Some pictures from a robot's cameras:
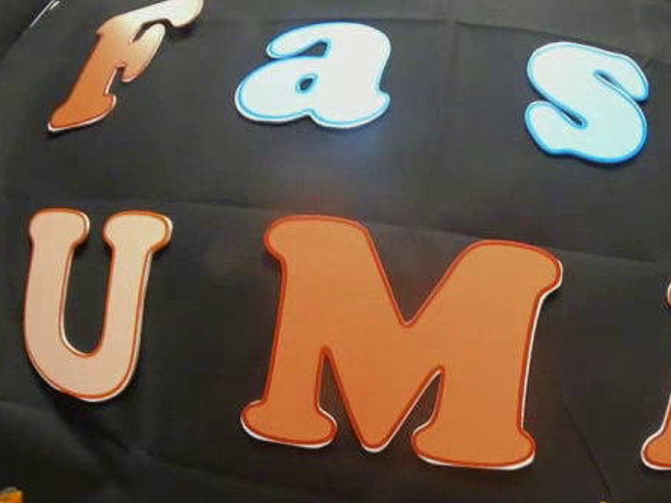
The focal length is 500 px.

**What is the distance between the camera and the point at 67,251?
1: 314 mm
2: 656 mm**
2

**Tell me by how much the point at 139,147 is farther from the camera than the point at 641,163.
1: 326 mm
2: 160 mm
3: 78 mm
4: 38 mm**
2

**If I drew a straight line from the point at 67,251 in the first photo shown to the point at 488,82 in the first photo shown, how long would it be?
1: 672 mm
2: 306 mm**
1

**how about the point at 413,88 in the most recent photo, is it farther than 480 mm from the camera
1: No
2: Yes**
2

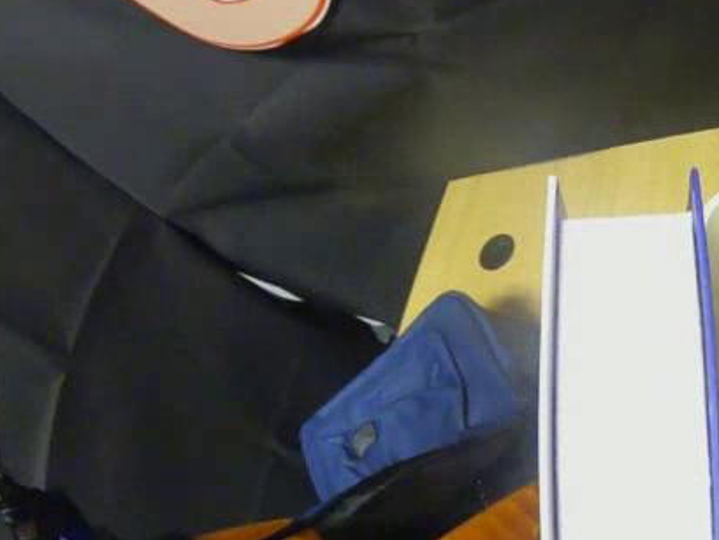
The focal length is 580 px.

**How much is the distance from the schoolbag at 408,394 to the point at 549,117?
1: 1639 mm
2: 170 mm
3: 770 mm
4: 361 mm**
4

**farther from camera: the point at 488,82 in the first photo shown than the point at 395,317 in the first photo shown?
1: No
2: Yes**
2

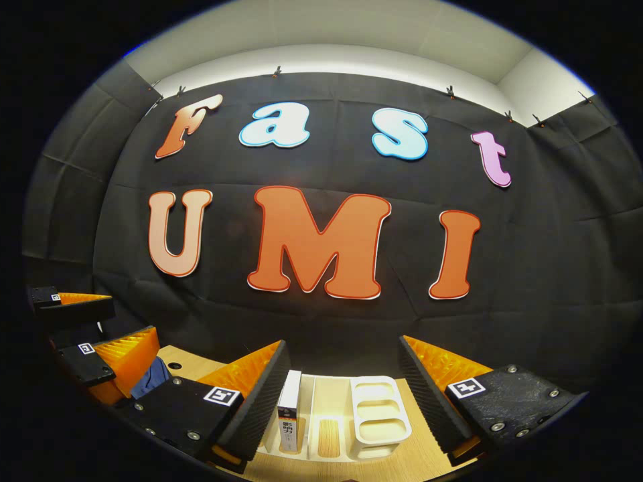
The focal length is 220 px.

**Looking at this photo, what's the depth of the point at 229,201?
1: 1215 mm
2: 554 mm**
2

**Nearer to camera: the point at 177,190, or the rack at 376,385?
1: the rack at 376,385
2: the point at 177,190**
1

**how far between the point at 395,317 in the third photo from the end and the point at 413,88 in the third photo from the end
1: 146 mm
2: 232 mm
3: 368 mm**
3

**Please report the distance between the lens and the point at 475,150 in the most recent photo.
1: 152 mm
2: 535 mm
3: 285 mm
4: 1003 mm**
2

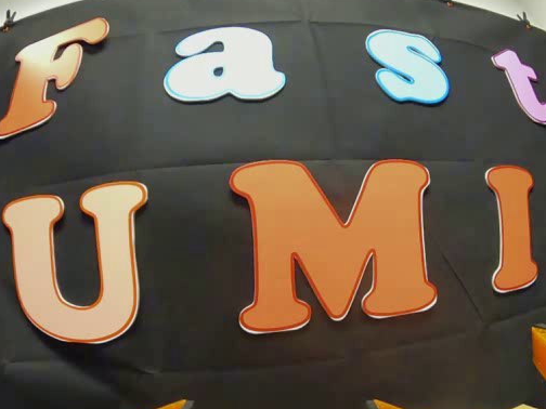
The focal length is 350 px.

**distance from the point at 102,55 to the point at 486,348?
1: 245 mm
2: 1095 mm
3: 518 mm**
2

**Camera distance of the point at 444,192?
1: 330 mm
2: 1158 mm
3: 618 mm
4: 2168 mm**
3

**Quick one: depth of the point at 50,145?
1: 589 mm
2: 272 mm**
1

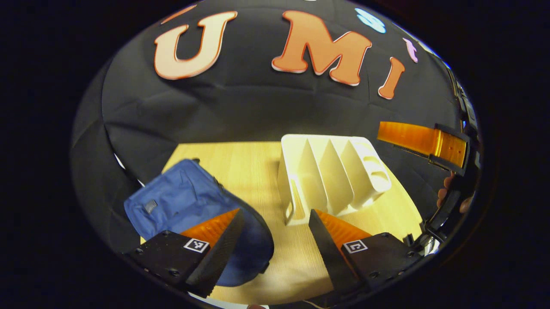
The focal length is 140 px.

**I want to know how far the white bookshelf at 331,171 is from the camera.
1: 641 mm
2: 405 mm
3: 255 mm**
2

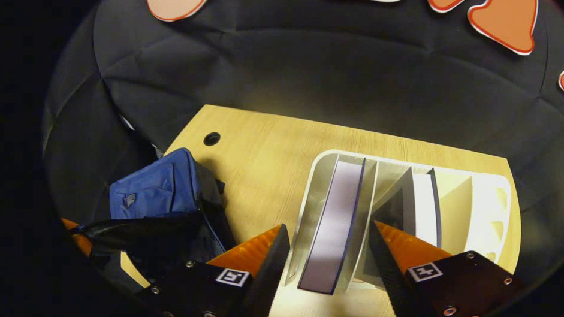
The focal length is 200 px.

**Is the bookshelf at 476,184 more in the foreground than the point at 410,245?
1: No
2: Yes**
1

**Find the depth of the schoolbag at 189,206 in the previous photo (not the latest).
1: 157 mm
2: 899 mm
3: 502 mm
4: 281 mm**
4

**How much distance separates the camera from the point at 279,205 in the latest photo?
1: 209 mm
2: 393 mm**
2

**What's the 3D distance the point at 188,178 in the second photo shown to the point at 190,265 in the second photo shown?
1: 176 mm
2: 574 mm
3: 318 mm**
1

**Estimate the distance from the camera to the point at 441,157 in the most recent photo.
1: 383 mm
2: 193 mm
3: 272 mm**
1

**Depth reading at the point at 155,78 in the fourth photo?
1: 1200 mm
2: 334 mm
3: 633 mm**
3

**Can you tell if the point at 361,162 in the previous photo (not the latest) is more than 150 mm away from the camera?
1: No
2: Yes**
2

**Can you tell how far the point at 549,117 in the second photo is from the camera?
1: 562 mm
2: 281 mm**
1

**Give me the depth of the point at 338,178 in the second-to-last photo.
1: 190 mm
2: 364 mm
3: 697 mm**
2

